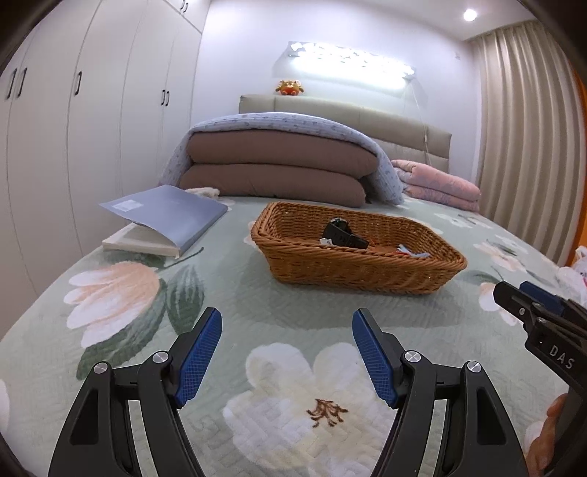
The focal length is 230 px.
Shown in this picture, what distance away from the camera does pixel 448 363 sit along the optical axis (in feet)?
0.530

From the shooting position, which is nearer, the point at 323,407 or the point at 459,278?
the point at 323,407

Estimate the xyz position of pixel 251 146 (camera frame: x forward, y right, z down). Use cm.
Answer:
(63.4, -11.4, -31.7)

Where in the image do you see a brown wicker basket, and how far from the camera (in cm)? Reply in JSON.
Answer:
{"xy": [352, 268], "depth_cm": 24.6}

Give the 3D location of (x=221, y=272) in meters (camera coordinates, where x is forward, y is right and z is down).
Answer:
(0.287, -0.089, 0.029)

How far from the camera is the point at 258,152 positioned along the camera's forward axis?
2.109 feet

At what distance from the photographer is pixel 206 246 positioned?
352mm

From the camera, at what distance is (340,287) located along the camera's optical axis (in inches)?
10.75

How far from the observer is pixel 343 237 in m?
0.284

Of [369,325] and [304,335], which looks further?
[304,335]

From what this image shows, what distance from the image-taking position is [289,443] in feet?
0.349

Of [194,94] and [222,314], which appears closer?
[222,314]

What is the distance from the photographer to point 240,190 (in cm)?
67.9

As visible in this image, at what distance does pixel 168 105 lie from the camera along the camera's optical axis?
129.9cm

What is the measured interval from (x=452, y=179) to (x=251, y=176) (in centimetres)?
126.3

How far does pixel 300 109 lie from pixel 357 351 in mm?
1773

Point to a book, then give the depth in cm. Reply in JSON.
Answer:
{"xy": [165, 220], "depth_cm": 33.9}

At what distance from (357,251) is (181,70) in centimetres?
206.5

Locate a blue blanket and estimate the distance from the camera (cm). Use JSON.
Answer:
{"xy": [279, 122], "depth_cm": 62.2}

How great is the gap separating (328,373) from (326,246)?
4.86 inches

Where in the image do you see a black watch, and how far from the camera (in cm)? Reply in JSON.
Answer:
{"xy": [343, 234], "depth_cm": 28.4}
